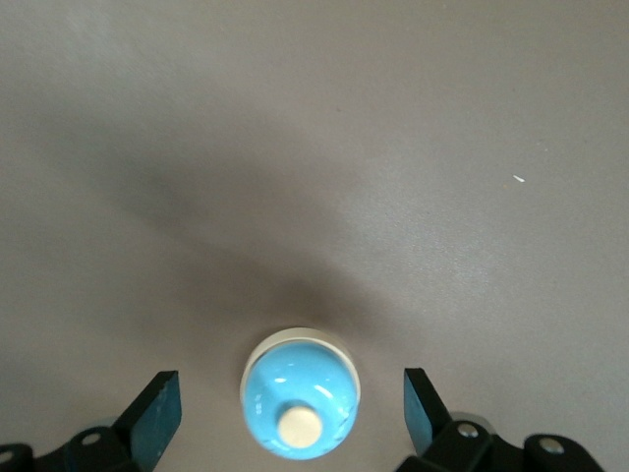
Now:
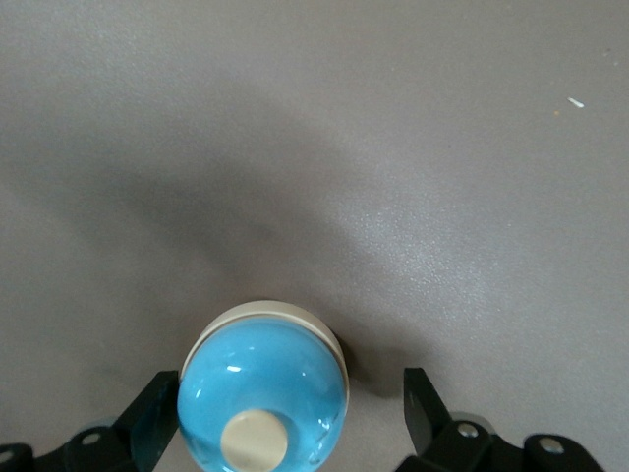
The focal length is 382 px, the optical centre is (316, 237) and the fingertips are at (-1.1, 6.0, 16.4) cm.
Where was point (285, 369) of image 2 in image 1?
[315, 377]
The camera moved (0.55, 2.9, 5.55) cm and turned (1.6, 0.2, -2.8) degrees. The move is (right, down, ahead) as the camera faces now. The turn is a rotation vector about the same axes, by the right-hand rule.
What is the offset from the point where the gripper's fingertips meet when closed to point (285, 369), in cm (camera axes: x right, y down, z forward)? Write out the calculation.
In image 1: (315, 377)
Lens distortion: small
Without the rotation = (315, 377) rotated by (-1.6, -0.2, 2.8) degrees = (306, 389)
Disparity in x = 306 − 285 = 21 px
Pixels from centre = 306 − 316 = -10 px
Depth = (focal length × move right − pixels from centre × move ahead) ÷ disparity = (382 × 0.55 − (-10) × 5.55) ÷ 21 = (210.1 − (-55.5)) ÷ 21 = 265.6 ÷ 21 = 12.6 cm
Right of the camera = (x − centre x) × depth ÷ focal length = (285 − 316) × 12.6 ÷ 382 = -1.0 cm
Down from the camera = (y − centre y) × depth ÷ focal length = (369 − 237) × 12.6 ÷ 382 = 4.4 cm
From the fingertips = (right, down, depth) − fingertips = (-1.0, 4.4, 12.6) − (-1.1, 6.0, 16.4) = (0.1, -1.6, -3.8) cm
If I closed now, would that point be between the fingertips? no
